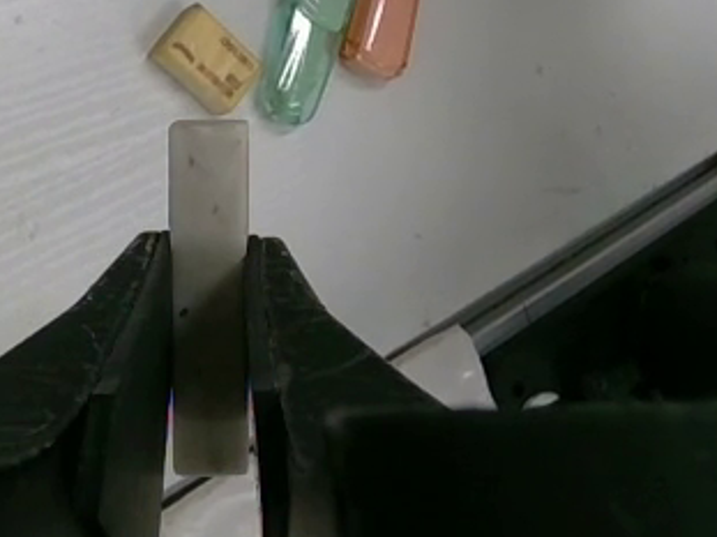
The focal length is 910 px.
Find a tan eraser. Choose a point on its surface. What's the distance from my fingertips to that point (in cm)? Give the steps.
Where the fingertips would meet: at (206, 254), depth ≈ 14.9 cm
Tan eraser: at (206, 61), depth ≈ 29.9 cm
Ahead = object depth - fingertip depth = 29.9 - 14.9 = 15.0 cm
Right of the fingertips ≈ -0.6 cm
Down from the fingertips ≈ -4.8 cm
Distance = sqrt(ahead^2 + right^2 + down^2) = sqrt(15.0^2 + (-0.6)^2 + (-4.8)^2) = 15.8 cm
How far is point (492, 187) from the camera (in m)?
0.368
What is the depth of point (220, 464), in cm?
13.5
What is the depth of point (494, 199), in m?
0.368
